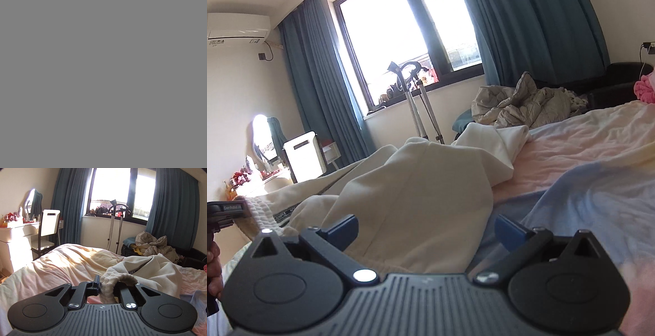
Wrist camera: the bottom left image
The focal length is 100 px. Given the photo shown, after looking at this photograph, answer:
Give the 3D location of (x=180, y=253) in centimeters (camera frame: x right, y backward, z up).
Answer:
(155.4, -147.6, 1.8)

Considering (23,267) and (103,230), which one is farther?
(103,230)

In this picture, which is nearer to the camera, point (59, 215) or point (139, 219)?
point (59, 215)

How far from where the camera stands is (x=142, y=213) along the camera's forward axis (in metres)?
1.628

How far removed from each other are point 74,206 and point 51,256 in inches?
56.82

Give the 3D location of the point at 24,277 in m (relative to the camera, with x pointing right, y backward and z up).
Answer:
(-0.277, -0.254, -0.083)

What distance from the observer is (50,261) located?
0.372 metres

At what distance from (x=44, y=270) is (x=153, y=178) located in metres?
2.245

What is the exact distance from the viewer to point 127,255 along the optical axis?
1222 millimetres

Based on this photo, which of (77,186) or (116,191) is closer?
(77,186)

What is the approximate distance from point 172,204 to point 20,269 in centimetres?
210.8

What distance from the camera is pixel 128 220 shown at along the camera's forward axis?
65.00 inches

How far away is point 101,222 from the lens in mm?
1661

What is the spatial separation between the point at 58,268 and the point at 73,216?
1507 millimetres

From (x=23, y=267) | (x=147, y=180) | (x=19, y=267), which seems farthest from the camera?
(x=147, y=180)

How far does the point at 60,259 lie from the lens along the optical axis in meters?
0.419

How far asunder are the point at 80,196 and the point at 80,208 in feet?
0.769

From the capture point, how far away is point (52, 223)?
1.134 metres

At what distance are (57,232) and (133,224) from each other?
126.6 centimetres

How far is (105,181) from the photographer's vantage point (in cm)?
154.4

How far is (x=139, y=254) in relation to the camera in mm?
1188

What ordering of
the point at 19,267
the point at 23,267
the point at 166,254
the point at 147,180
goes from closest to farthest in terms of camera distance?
the point at 23,267 → the point at 19,267 → the point at 166,254 → the point at 147,180

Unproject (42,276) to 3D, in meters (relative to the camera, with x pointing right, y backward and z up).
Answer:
(-0.208, -0.287, -0.076)
